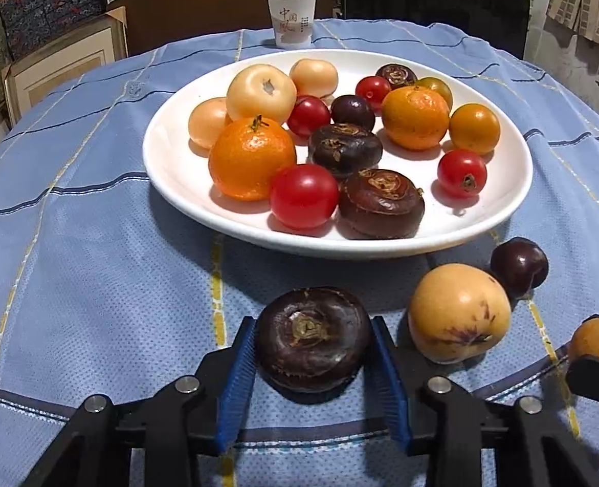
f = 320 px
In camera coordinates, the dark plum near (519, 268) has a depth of 12.1 centimeters.
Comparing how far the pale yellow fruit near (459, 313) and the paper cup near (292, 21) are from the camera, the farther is the paper cup.
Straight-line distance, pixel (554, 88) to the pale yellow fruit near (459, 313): 47.6 centimeters.
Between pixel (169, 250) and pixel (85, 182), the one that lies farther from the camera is pixel (85, 182).
